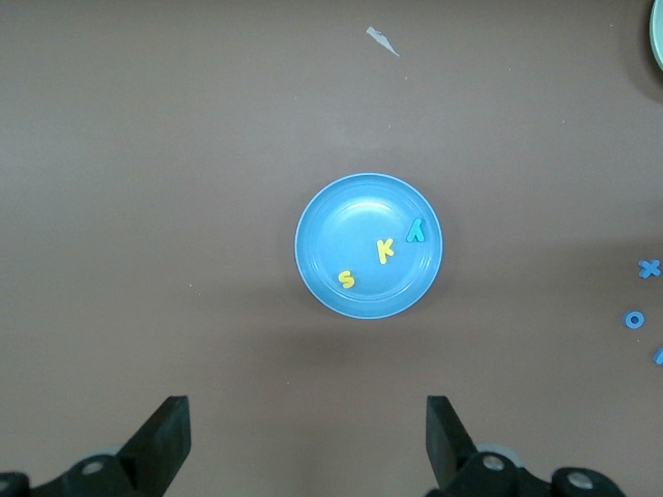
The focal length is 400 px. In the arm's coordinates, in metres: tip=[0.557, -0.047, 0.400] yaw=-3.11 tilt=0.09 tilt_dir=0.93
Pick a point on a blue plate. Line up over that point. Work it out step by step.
Blue plate: pixel (369, 232)
Spot straight below the gripper: (342, 253)
Gap right in the image ≈ 0.037 m
Gap up in the image ≈ 0.028 m
Image right, in the arm's axes = (cos(yaw), sin(yaw)) = (cos(-3.11), sin(-3.11)) = (-1.000, -0.032)
Image up, in the arm's axes = (-sin(yaw), cos(yaw)) = (0.032, -1.000)
Move = gap right * image right + gap up * image up = 0.037 * (-1.000, -0.032) + 0.028 * (0.032, -1.000) = (-0.036, -0.029) m
Target = tip + move = (0.557, -0.047) + (-0.036, -0.029) = (0.521, -0.076) m
Distance to move = sqrt((-0.036)^2 + (-0.029)^2) = 0.046 m
Lined up already (within 0.02 m)? 0.046 >= 0.02, so no
